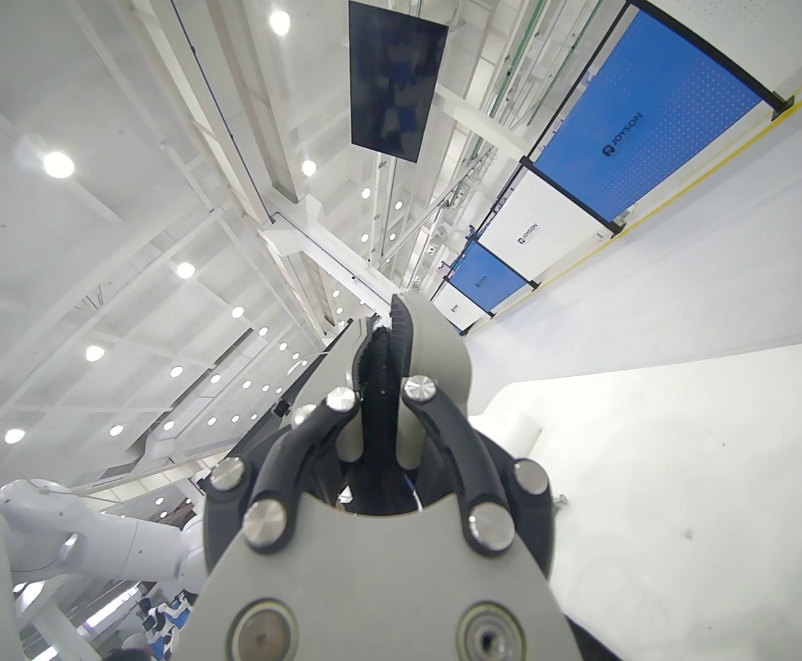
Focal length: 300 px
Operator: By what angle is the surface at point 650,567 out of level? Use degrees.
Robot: 0
